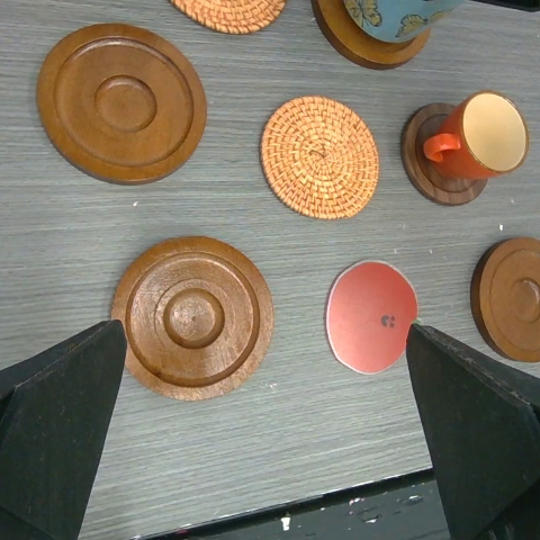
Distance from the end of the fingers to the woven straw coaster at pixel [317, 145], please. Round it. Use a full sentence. Measured at the fingertips, my distance to the woven straw coaster at pixel [317, 145] is 25 centimeters.
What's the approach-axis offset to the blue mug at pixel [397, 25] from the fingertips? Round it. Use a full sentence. Only counting the approach direction, the blue mug at pixel [397, 25] is forward of the fingertip plane by 29 centimeters.
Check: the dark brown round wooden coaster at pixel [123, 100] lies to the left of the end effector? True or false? True.
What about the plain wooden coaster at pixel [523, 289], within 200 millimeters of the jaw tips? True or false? False.
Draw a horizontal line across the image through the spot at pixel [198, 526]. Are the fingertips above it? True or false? True.
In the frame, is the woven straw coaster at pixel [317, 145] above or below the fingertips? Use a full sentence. The woven straw coaster at pixel [317, 145] appears above the fingertips in the frame.
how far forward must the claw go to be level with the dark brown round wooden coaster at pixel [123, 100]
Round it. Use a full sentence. Along the tool axis, the dark brown round wooden coaster at pixel [123, 100] sits beyond the tool tip by 22 centimeters.
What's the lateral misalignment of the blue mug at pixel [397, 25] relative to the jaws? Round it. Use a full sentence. The lateral shift required before the jaws line up with the blue mug at pixel [397, 25] is 10 centimeters right.
